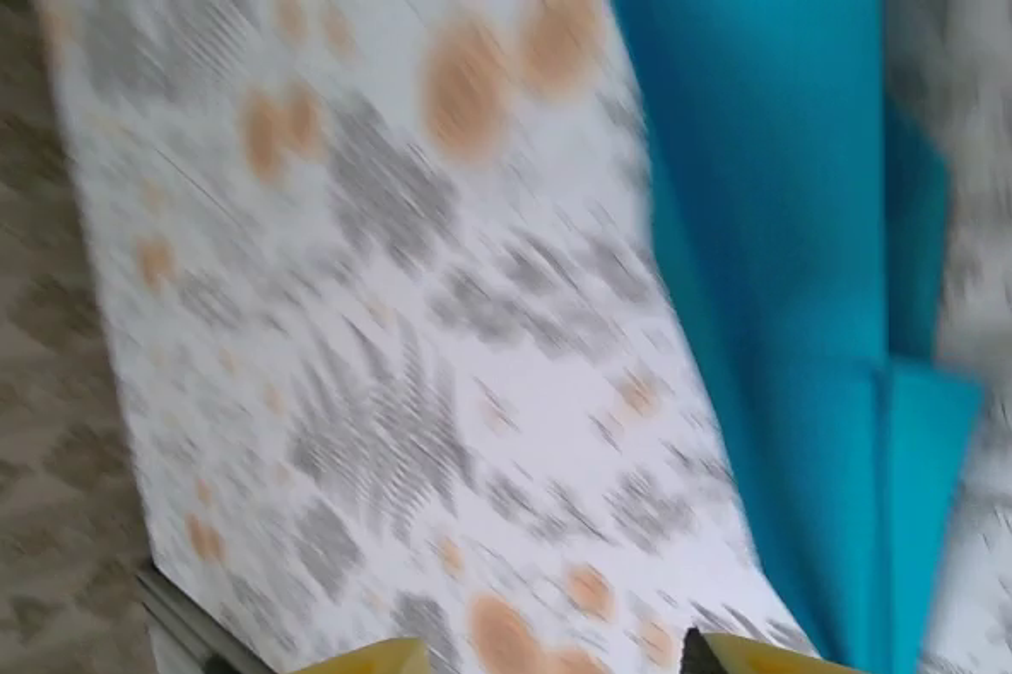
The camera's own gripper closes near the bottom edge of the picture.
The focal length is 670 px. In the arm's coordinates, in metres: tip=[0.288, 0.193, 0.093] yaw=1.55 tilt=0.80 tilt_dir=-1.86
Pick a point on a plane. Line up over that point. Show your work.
Plane: pixel (804, 325)
Going straight down, the gripper lands at: (819, 497)
Error right in the picture: about -0.007 m
Error up in the picture: about 0.039 m
Picture right, in the arm's axes = (cos(yaw), sin(yaw)) = (cos(1.55), sin(1.55)) = (0.021, 1.000)
Picture up, in the arm's axes = (-sin(yaw), cos(yaw)) = (-1.000, 0.021)
Move = error right * picture right + error up * picture up = -0.007 * (0.021, 1.000) + 0.039 * (-1.000, 0.021) = (-0.039, -0.006) m
New position = tip + move = (0.288, 0.193) + (-0.039, -0.006) = (0.249, 0.187) m
Distance to move = sqrt((-0.039)^2 + (-0.006)^2) = 0.039 m
Lined up before moving (within 0.02 m)? 0.039 >= 0.02, so no
